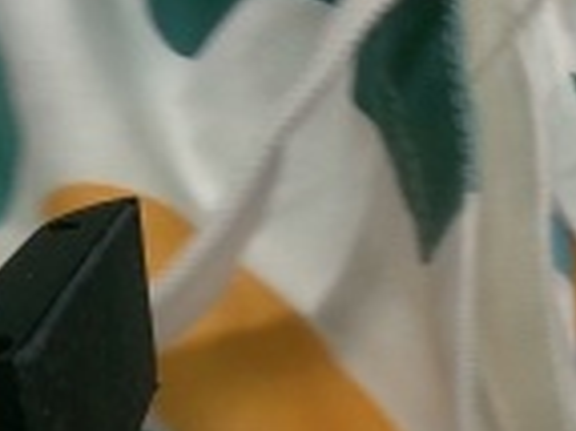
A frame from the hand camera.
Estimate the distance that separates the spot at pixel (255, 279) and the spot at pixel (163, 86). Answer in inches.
2.7 in.

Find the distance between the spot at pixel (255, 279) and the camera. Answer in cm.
19.8 cm.

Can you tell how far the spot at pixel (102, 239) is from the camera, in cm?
9.6 cm.

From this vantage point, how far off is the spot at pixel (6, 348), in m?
0.077 m.

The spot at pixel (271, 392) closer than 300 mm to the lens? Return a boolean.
True

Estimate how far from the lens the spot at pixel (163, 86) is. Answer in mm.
240 mm.

